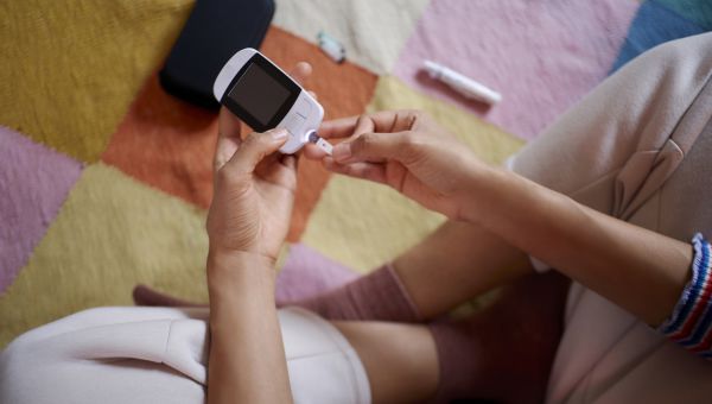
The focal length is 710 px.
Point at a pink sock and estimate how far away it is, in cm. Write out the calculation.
Location: (364, 300)
Endpoints: (279, 304), (409, 297)
Span in pixels = √((409 − 279)² + (304 − 297)²) = 130 px
Real span ≈ 13.4 cm
Distance from the camera = focal length × real span ÷ span in pixels = 710 × 13.4 ÷ 130 = 73.2 cm
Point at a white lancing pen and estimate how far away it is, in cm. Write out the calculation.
Location: (462, 83)
Endpoints: (424, 64), (498, 101)
Span in pixels = √((498 − 424)² + (101 − 64)²) = 83 px
Real span ≈ 9.5 cm
Distance from the camera = focal length × real span ÷ span in pixels = 710 × 9.5 ÷ 83 = 81.3 cm
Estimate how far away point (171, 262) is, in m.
0.782
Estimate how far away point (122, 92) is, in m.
0.797
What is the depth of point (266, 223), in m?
0.625
